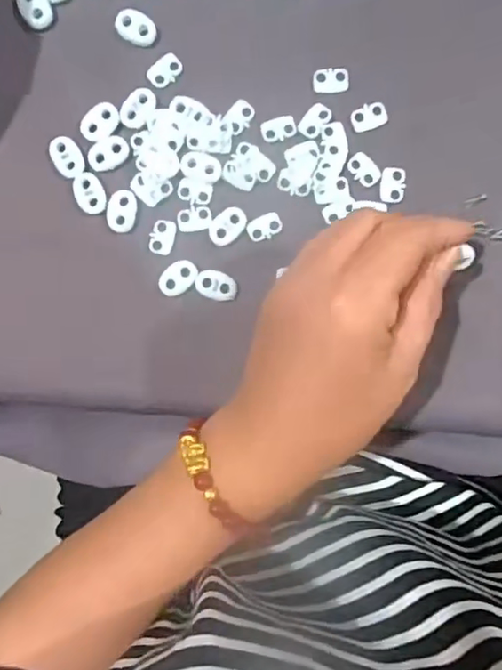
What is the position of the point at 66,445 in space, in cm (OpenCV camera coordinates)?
(-13.2, 7.8, 40.9)

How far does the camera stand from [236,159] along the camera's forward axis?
30.8cm

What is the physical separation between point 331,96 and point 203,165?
3.05 inches

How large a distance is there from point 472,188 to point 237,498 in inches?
7.96

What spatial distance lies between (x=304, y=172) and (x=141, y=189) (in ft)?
0.289

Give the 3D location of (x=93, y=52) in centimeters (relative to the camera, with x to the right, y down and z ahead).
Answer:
(-8.3, -14.9, 30.2)

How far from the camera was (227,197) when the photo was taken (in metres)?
0.310

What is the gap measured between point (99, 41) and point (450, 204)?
0.205 m

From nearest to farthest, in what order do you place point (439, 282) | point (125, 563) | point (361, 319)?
point (361, 319) < point (439, 282) < point (125, 563)

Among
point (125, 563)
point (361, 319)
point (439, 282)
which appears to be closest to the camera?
point (361, 319)

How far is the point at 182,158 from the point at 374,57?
0.381 ft

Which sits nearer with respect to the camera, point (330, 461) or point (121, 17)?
point (330, 461)

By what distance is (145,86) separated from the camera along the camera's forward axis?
30.4cm

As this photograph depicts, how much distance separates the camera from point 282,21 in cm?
30.3

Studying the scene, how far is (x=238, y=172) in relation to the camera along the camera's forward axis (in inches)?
12.13

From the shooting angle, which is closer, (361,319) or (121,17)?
(361,319)

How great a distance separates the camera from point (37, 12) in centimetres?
29.9

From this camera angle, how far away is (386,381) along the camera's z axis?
0.799ft

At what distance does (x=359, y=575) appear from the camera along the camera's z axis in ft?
0.977

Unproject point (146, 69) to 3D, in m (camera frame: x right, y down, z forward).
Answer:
(-0.056, -0.141, 0.304)

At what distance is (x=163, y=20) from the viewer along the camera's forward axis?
0.304 metres

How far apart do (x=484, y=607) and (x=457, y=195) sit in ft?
0.660
